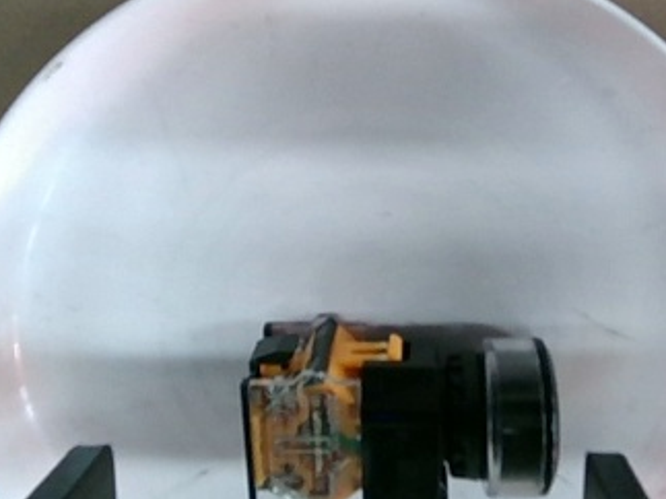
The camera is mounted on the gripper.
Prompt: Where in the image can you see the white plate?
Response: x=363, y=95

Prompt: What planar nudge makes the fingers point straight at the orange switch at x=394, y=421 (meters)?
Response: Right: 0.008 m / up: 0.009 m

